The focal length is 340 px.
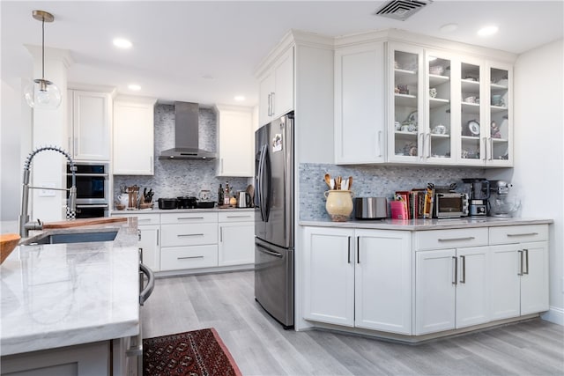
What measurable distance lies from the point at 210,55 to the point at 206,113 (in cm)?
207

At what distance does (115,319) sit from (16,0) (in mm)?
2792

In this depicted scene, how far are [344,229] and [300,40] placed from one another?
1605mm

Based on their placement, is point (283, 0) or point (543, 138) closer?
point (283, 0)

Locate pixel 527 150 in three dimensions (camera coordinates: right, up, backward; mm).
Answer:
(2339, 361, -3193)

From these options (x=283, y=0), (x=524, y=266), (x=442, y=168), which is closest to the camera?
(x=283, y=0)

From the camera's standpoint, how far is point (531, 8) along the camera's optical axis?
2.43 m

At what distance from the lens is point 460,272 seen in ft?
8.30

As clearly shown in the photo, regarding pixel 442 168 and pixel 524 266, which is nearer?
pixel 524 266

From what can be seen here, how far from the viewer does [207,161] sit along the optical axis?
5250 mm

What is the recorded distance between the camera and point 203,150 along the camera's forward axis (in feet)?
16.6

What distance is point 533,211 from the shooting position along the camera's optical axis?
3.11 m

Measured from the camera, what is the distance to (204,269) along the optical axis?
461cm

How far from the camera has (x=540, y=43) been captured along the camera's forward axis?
3014 millimetres

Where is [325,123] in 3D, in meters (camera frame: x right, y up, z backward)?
(0.38, 0.56, -2.94)

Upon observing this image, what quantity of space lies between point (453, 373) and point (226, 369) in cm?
140

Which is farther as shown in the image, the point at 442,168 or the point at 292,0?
the point at 442,168

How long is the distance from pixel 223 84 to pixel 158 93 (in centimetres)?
101

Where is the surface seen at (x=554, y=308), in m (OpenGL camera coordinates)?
(2.38, -1.05, -2.92)

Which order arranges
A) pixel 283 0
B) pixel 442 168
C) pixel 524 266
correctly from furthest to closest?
pixel 442 168
pixel 524 266
pixel 283 0

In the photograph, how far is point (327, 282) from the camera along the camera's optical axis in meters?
2.66

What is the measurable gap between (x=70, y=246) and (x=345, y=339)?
201 centimetres

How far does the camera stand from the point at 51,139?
3094 mm
